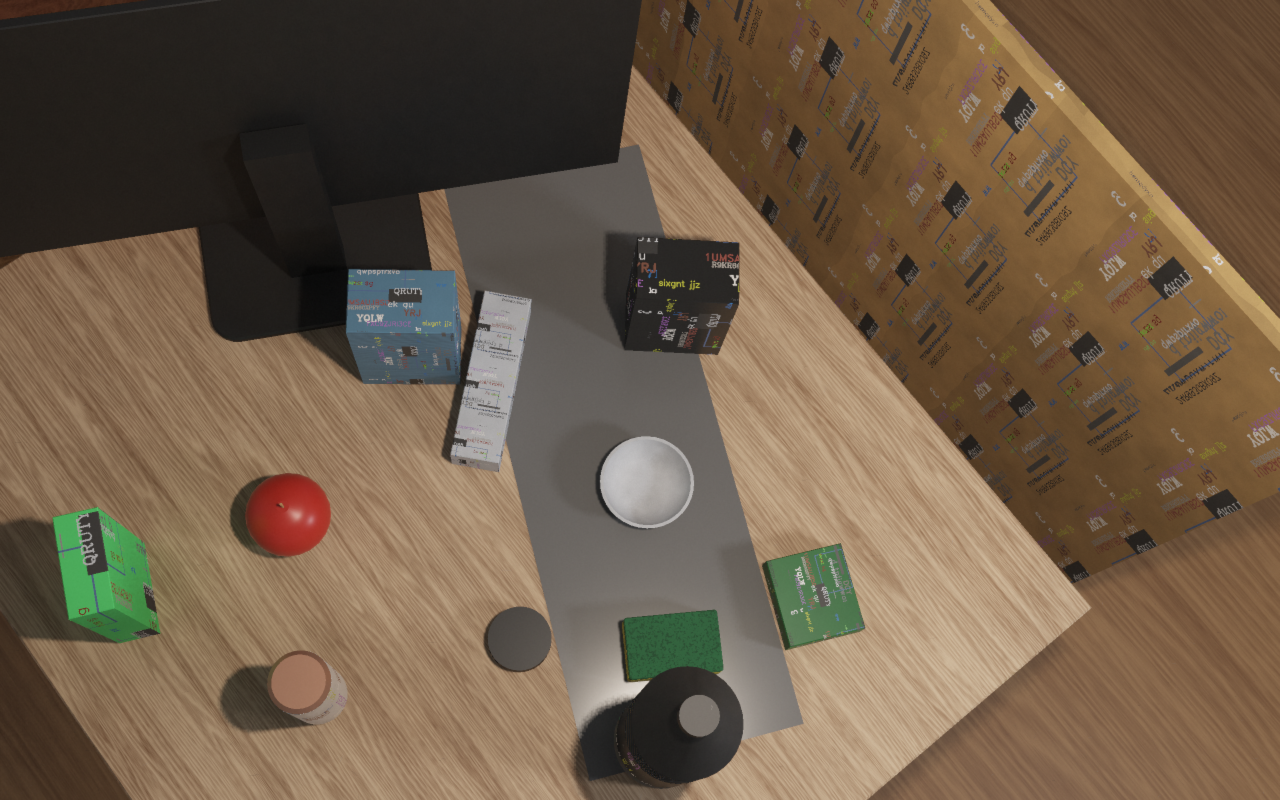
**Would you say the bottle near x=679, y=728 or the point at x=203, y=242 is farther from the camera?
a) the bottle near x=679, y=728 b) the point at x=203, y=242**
b

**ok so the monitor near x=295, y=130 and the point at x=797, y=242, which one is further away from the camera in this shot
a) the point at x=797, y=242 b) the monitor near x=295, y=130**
a

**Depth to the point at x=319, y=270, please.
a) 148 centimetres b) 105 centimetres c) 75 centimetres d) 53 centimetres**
a

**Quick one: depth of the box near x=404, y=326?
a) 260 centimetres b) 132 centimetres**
b

